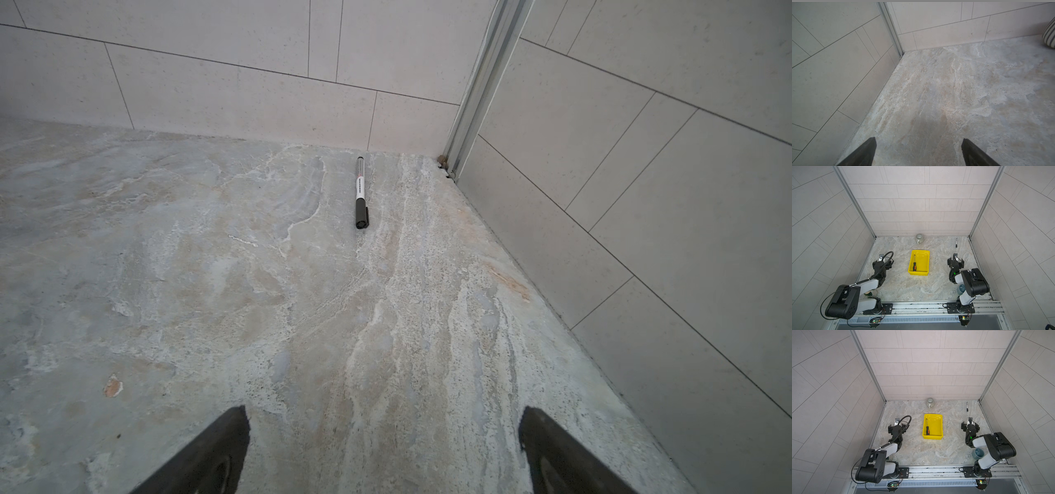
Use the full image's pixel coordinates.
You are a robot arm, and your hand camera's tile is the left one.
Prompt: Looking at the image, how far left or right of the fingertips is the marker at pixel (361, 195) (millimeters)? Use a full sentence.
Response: The side offset from the fingertips to the marker at pixel (361, 195) works out to 24 mm to the left.

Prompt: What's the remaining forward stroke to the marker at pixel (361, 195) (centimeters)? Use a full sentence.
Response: The approach depth from the fingertips to the marker at pixel (361, 195) is about 26.7 cm.

